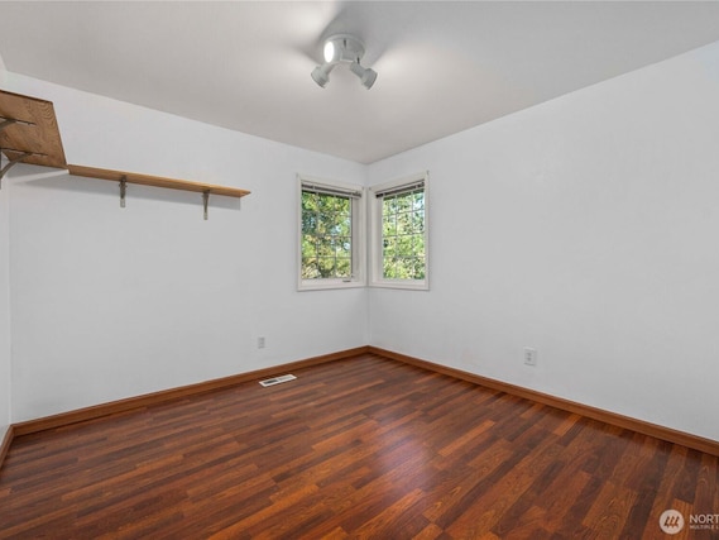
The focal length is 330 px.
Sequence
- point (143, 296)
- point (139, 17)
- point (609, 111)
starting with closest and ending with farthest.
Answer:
point (139, 17), point (609, 111), point (143, 296)

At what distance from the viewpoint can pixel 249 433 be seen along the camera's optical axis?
7.63 feet

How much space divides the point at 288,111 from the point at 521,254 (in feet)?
7.82

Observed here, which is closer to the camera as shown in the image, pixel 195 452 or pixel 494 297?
pixel 195 452

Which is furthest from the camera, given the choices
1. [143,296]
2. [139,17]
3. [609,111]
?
[143,296]

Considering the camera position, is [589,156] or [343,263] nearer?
[589,156]

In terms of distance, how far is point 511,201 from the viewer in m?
2.94

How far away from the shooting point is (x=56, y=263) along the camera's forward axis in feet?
8.17

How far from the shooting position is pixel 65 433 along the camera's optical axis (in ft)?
7.82

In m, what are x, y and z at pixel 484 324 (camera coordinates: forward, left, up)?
(3.15, -1.21, -0.52)

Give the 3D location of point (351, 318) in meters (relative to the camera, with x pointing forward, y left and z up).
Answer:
(4.27, 0.08, -0.62)

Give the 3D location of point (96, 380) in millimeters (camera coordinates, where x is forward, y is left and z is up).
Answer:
(2630, 2000, -841)

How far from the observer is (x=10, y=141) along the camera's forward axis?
6.41ft

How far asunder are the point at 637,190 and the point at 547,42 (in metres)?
1.16

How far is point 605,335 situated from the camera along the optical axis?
2368 millimetres

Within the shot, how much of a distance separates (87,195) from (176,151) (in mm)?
767

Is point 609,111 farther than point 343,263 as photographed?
No

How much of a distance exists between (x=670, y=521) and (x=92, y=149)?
4165mm

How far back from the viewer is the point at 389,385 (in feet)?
10.5

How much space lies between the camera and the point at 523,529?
1.42 m

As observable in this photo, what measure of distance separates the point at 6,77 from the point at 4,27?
582 millimetres

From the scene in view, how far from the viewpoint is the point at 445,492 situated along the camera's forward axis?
1.66 m

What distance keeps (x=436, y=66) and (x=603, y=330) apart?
2.23 meters
